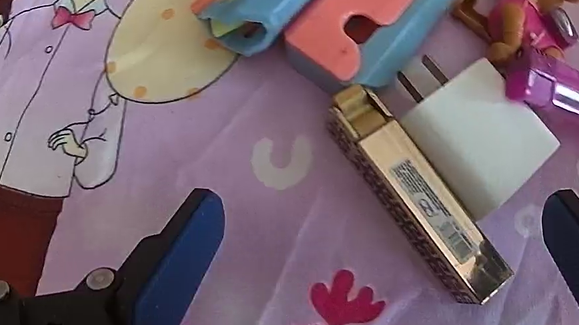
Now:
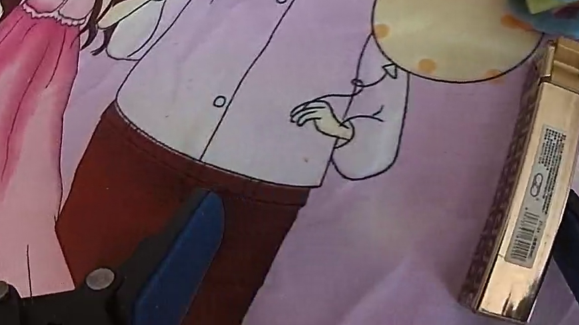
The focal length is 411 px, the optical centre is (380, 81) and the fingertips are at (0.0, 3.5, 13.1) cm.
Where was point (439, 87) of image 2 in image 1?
[150, 108]
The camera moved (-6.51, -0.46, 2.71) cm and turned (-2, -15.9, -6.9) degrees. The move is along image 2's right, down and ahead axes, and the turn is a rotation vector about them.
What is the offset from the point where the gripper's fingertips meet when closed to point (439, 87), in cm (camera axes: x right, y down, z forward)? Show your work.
Same point in image 1: (150, 108)
Lens distortion: too large to triangulate
Estimated depth ≈ 12.7 cm
Right of the camera = (x - centre x) × depth / focal length = (439 - 380) × 12.7 / 411 = 1.8 cm
Down from the camera = (y - centre y) × depth / focal length = (87 - 81) × 12.7 / 411 = 0.2 cm
From the fingertips = (right, down, depth) - fingertips = (1.8, 0.2, 12.7) - (0.0, 3.5, 13.1) = (1.8, -3.3, -0.4) cm
Would closing now pinch that exact spot? no
